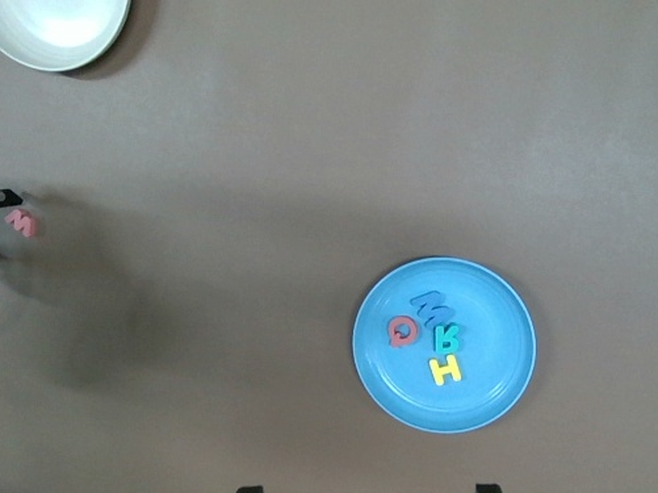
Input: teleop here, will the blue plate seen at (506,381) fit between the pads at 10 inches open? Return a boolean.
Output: true
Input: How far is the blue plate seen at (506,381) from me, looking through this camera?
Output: about 0.559 meters
